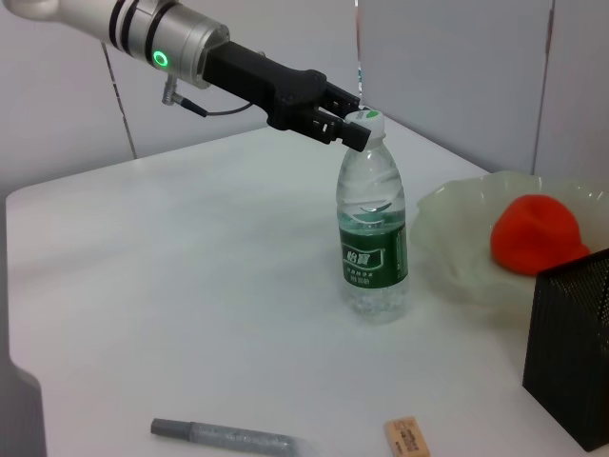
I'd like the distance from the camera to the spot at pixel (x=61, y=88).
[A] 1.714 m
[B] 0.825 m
B

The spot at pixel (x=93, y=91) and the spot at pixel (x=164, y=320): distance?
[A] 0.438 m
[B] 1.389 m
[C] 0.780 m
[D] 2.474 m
A

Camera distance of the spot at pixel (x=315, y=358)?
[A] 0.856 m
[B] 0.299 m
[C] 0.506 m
C

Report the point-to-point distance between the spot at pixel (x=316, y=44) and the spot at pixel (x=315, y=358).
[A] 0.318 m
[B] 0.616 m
B

